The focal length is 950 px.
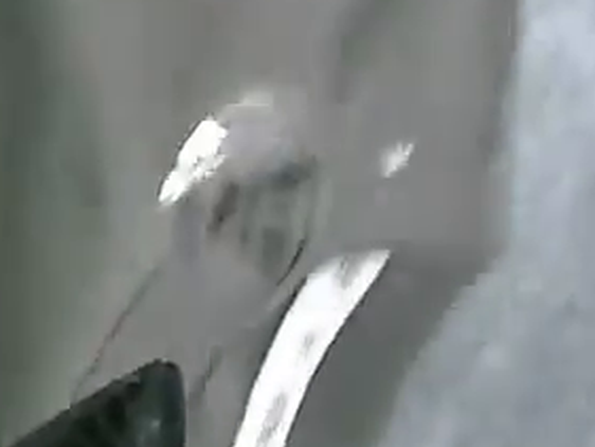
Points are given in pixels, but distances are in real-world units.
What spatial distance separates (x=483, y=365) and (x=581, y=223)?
32mm

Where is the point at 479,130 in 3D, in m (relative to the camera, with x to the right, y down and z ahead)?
(0.032, -0.016, 0.169)

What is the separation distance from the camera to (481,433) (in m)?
0.186

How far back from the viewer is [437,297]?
0.176 meters

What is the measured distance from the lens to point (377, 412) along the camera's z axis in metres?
0.180

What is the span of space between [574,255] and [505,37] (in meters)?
0.043

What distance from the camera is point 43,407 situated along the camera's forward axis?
0.514ft

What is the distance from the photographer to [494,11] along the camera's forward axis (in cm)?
16.4

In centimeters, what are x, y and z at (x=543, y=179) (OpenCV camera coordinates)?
(4.4, -0.8, 17.4)

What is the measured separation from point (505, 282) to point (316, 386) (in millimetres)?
40

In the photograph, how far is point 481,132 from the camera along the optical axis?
16.9 centimetres

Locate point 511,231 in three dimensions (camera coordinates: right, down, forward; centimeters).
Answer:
(3.9, 0.2, 17.6)

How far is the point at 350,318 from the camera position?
174 mm

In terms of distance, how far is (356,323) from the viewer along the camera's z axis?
6.88 inches

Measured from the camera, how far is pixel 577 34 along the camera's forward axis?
0.168 meters
